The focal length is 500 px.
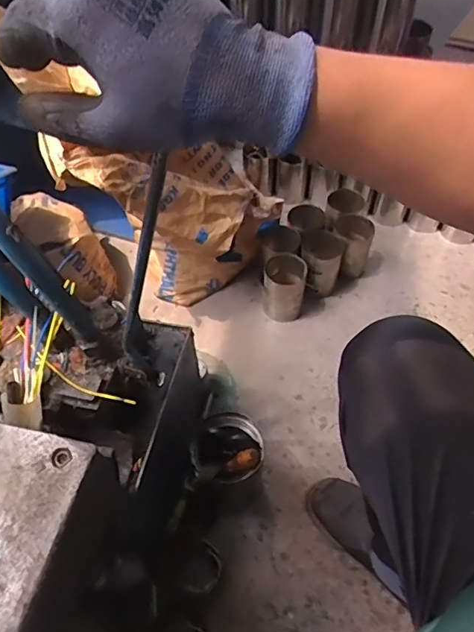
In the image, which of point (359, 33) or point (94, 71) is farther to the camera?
point (359, 33)

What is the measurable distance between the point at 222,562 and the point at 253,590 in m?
0.066

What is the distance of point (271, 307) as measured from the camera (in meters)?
1.098

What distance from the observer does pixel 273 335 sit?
3.608 ft

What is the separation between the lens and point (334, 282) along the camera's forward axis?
3.631ft

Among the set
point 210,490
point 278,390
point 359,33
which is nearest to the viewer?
point 210,490

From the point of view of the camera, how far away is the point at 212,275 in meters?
1.153

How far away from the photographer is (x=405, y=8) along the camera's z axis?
4.019ft

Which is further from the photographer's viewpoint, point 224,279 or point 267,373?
point 224,279

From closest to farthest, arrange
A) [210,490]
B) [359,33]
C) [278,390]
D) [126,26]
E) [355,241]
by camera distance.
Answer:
1. [126,26]
2. [210,490]
3. [278,390]
4. [355,241]
5. [359,33]

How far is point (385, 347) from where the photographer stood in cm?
49.8

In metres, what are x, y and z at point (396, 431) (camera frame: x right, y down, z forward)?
(0.150, 0.108, 0.461)

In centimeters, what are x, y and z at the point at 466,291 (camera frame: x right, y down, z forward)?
(53.5, -5.8, 115.1)

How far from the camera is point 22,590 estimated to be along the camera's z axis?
42.2cm

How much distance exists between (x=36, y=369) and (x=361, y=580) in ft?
2.008

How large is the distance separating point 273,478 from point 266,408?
5.68 inches

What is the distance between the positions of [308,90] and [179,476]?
0.731 metres

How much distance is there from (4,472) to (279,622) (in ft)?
1.721

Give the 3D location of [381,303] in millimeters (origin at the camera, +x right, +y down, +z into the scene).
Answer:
(340, -29, 1167)

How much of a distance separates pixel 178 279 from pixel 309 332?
0.318m

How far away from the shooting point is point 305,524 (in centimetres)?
86.0

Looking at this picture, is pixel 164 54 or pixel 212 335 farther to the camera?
pixel 212 335

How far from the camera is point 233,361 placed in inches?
41.73
